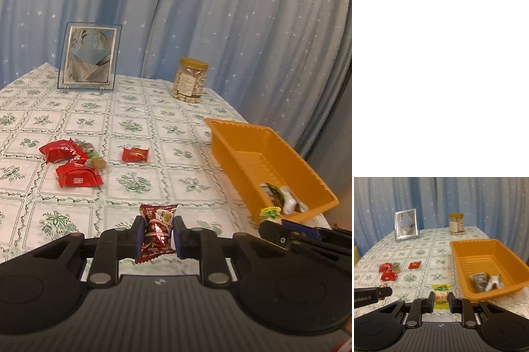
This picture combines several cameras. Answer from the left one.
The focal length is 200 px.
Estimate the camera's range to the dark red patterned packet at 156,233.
13.6 centimeters.

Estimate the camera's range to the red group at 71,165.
26.5 centimeters.

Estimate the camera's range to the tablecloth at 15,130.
32.0 centimeters.

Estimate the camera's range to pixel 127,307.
4.8 centimeters.

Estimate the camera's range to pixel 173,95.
64.1 centimeters.

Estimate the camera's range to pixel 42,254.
6.9 centimeters.

